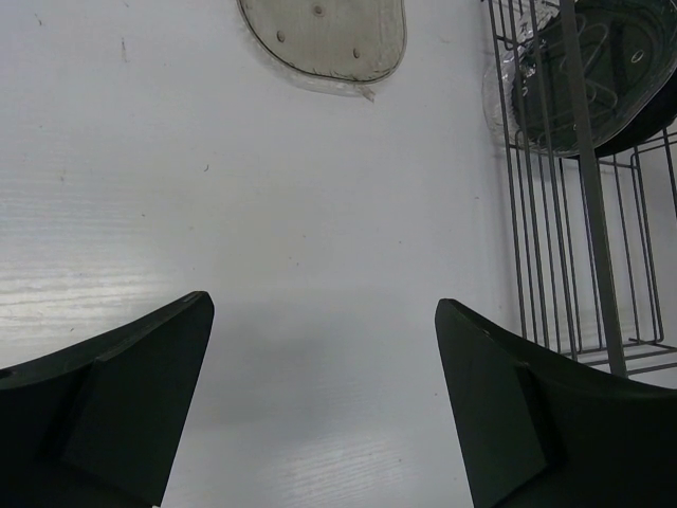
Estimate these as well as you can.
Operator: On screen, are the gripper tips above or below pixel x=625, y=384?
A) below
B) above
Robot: B) above
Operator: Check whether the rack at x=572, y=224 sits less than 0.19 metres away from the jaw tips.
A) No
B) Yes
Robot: A) No
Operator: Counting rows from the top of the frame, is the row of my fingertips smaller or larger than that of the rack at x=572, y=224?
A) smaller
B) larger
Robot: B) larger
